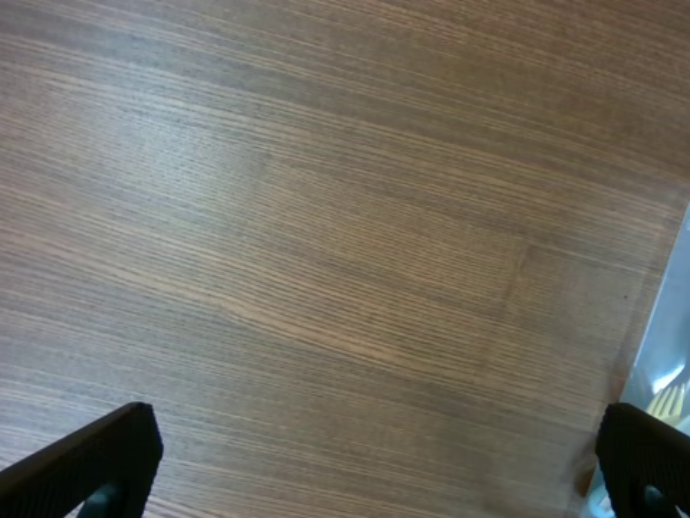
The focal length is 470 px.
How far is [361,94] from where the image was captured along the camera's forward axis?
0.893 ft

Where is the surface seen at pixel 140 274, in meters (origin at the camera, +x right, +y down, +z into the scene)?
(-0.120, 0.009, 0.284)

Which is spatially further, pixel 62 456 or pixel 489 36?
pixel 489 36

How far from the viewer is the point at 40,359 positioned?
29.0 cm

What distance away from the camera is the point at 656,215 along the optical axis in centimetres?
27.4

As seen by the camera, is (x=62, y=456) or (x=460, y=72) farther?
(x=460, y=72)

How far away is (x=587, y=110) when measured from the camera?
27.0 cm

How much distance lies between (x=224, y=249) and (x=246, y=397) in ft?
0.30

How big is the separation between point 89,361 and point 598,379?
31.4cm

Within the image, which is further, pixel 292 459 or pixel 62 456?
pixel 292 459

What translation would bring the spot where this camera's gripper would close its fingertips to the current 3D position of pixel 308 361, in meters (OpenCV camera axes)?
(-0.029, 0.029, 0.192)

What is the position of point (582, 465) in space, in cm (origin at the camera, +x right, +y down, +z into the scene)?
(15.5, 13.5, 29.0)

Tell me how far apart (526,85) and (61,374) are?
0.33 m

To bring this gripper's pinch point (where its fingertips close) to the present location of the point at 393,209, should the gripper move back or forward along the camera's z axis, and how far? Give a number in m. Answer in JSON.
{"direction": "forward", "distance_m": 0.183}

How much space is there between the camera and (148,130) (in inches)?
10.90

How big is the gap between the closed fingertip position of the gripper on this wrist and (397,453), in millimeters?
217

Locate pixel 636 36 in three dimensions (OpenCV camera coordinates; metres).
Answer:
(0.175, -0.134, 0.265)

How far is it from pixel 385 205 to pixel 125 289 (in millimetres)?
161

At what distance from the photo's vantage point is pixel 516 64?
10.58 inches

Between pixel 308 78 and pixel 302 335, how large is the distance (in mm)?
152

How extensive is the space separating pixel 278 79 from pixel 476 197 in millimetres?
135

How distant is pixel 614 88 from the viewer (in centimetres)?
26.8

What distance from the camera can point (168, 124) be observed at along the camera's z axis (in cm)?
27.6

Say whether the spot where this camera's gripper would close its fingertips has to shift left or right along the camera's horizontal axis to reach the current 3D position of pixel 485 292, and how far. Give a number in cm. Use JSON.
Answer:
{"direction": "right", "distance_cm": 8.0}

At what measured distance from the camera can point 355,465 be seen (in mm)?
293

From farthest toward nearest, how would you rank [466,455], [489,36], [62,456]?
[466,455] → [489,36] → [62,456]

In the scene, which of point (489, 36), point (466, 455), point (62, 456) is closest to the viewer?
point (62, 456)
